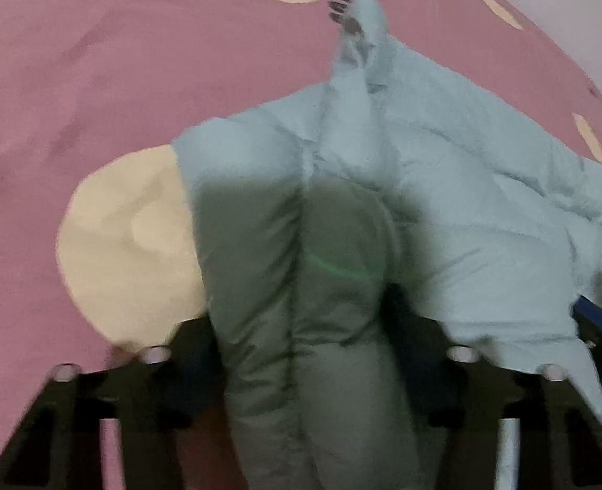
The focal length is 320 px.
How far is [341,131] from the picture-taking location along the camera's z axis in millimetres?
116

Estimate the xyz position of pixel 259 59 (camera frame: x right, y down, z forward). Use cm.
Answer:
(-2.5, -11.0, 17.1)

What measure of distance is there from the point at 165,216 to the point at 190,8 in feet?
0.514

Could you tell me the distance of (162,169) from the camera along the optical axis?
5.12 inches

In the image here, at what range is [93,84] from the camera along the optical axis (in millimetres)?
130

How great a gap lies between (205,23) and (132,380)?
0.203 metres

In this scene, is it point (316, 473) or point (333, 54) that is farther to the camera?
point (333, 54)

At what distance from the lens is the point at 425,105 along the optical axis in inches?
6.20

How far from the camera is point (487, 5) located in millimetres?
391

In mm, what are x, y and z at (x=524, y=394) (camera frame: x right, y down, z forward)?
(55, 39, 60)

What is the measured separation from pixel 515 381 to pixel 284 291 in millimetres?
75

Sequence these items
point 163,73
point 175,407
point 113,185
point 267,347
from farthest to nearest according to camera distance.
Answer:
point 163,73 > point 113,185 > point 267,347 > point 175,407

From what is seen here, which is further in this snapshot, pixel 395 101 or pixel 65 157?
pixel 395 101

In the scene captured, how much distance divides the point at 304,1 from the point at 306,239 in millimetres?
222

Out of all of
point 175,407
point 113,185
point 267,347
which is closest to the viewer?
point 175,407

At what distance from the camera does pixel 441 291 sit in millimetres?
123

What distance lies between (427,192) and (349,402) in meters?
0.094

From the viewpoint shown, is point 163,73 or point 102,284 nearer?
point 102,284

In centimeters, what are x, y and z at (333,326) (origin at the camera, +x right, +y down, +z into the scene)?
(1.0, 2.6, 10.2)

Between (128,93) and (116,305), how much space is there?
0.342 ft

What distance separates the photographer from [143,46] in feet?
0.484

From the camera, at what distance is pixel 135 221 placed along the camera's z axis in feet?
0.392

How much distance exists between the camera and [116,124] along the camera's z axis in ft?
0.420
